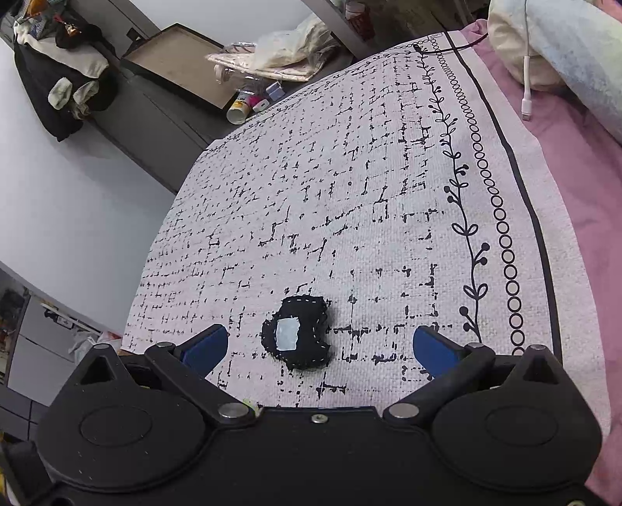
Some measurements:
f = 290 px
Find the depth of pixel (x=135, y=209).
Roughly 53.9 in
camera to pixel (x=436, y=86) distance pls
Roughly 11.7 in
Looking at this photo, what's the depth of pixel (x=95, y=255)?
Roughly 44.8 in
